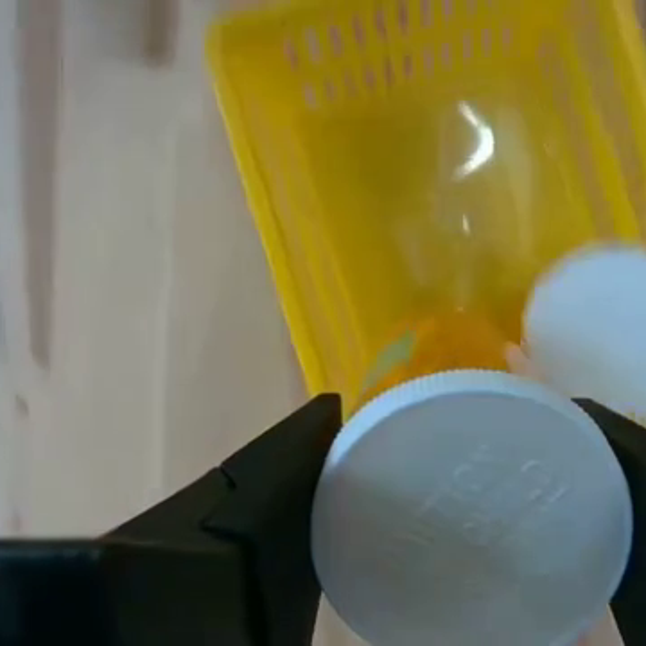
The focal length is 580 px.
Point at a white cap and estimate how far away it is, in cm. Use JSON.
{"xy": [474, 514], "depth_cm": 7.8}
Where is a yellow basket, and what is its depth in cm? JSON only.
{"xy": [366, 87], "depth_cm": 19.9}
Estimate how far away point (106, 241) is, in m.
0.213
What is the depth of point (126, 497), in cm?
21.5
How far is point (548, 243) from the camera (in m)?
0.210
